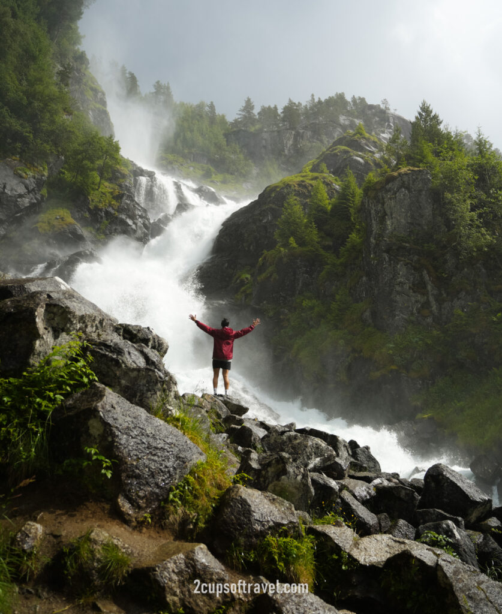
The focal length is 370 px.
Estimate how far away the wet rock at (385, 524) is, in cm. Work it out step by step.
Edges: (382, 513), (386, 533)
Real size ≈ 32.2 cm
Size in the image = √((386 - 382)² + (533 - 513)²) = 20 px
Depth = focal length × real size / size in the image = 370 × 32.2 / 20 = 595.7 cm
